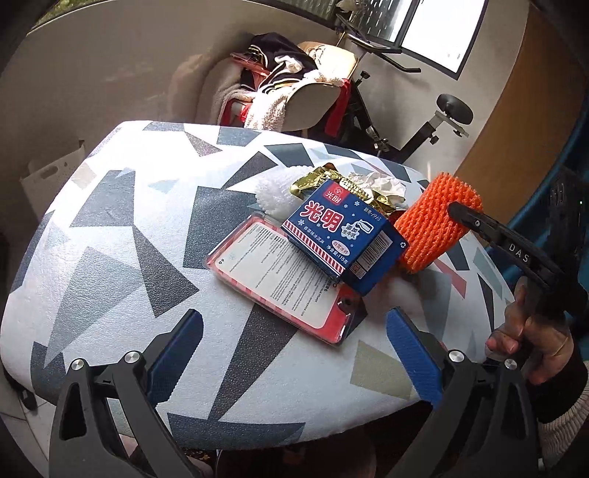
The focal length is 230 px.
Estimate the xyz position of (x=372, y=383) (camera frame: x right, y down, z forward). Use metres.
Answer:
(0.083, 0.145, 0.193)

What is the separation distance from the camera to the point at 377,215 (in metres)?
0.222

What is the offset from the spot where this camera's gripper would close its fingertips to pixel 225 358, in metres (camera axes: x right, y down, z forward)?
(-0.061, 0.068, 0.048)

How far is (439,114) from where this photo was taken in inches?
31.18

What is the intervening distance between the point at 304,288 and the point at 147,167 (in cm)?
32.5

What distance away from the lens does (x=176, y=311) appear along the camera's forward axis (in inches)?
7.58

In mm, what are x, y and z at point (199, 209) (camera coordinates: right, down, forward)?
(-127, -48, 287)

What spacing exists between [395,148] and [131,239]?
3.996 ft

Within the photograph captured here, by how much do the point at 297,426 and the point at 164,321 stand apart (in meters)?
0.158

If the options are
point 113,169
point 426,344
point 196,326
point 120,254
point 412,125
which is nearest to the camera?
point 426,344

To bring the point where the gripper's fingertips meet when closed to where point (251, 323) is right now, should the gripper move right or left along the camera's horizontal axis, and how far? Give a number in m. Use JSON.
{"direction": "left", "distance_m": 0.040}

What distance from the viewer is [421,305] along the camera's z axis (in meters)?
0.279

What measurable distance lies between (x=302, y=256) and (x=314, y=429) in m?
0.191

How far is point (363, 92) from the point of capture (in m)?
1.247

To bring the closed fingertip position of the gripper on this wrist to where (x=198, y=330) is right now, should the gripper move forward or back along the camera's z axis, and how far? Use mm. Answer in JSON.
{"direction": "back", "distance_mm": 25}

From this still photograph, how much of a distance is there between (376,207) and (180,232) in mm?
254

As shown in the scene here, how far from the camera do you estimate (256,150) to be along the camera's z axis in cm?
43.4

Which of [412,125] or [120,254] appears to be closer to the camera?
[120,254]

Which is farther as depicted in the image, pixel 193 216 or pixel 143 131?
pixel 143 131

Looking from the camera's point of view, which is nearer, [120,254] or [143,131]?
[120,254]

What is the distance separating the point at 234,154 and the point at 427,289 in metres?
0.414

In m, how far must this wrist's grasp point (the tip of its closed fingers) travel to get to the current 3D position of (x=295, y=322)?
0.088

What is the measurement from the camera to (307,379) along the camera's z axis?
0.185 metres

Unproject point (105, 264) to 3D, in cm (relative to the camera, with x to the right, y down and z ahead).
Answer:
(-21.3, 2.3, 19.2)

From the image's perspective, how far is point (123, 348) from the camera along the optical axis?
0.149 meters

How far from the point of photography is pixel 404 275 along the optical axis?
30.9 cm

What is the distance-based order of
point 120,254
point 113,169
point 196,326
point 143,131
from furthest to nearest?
point 143,131, point 113,169, point 120,254, point 196,326
